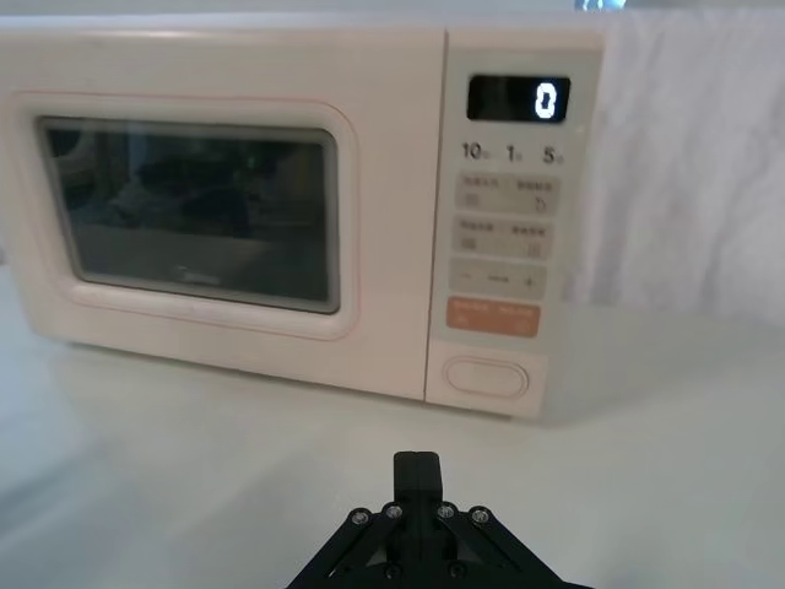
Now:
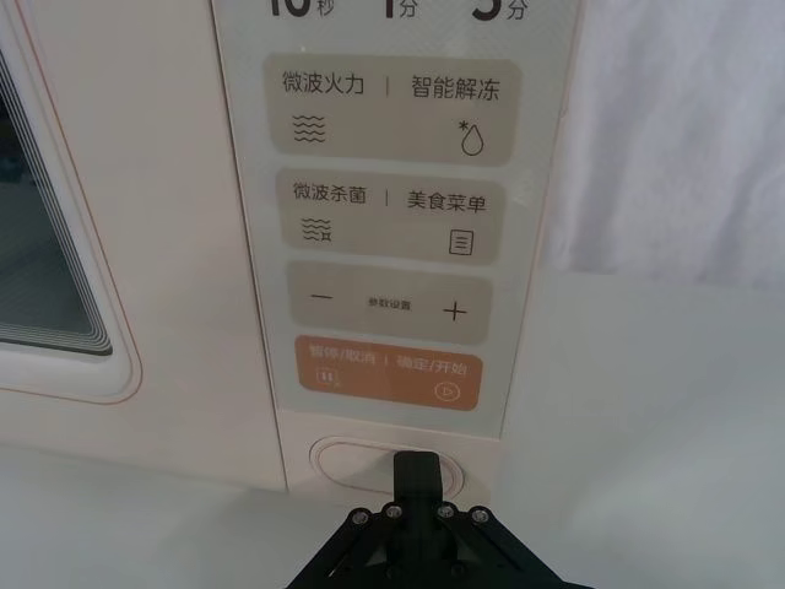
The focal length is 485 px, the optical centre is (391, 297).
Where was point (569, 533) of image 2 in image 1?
[587, 432]
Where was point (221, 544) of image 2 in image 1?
[385, 426]
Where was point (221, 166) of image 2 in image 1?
[429, 214]
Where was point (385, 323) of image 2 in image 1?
[495, 289]
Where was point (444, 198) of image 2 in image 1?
[527, 229]
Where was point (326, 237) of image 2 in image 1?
[472, 246]
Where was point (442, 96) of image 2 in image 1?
[529, 188]
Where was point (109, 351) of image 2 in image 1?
[335, 311]
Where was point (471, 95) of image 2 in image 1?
[541, 188]
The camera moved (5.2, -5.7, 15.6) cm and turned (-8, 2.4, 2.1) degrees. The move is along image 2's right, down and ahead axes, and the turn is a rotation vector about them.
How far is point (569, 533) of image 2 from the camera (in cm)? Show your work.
Same point in image 1: (587, 432)
Lens distortion: small
With the camera's turn undone = (587, 432) rotated by (8, -2.4, -2.1) degrees = (562, 353)
Shift in y = 353 - 533 = -180 px
Pixels from centre = 353 - 297 = 56 px
Depth = (focal length * move down - pixels from centre * move ahead) / shift = (485 * (-5.7) - 56 * 15.6) / (-180) = (-2764.5 - 873.6) / (-180) = -3638.1 / (-180) = 20.2 cm
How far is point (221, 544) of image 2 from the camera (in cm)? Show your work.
Same point in image 1: (385, 426)
Lens distortion: small
With the camera's turn undone = (385, 426) rotated by (8, -2.4, -2.1) degrees = (368, 356)
Shift in y = 356 - 544 = -188 px
Pixels from centre = 356 - 297 = 59 px
Depth = (focal length * move down - pixels from centre * move ahead) / shift = (485 * (-5.7) - 59 * 15.6) / (-188) = (-2764.5 - 920.4) / (-188) = -3684.9 / (-188) = 19.6 cm
